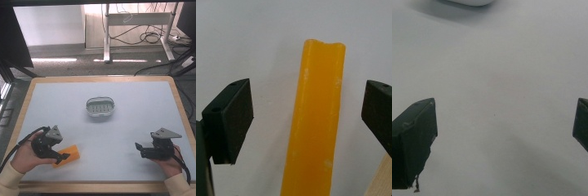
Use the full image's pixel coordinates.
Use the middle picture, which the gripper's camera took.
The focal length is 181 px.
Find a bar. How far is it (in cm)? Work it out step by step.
Pixel: (319, 121)
Endpoints: (293, 117), (337, 123)
Span in the image = √((337 − 293)² + (123 − 117)²) = 44 px
True span ≈ 2.9 cm
Depth = focal length × true span ÷ span in the image = 181 × 2.9 ÷ 44 = 11.9 cm
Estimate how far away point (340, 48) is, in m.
0.126
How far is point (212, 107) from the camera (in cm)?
7.6
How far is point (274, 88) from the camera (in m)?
0.183
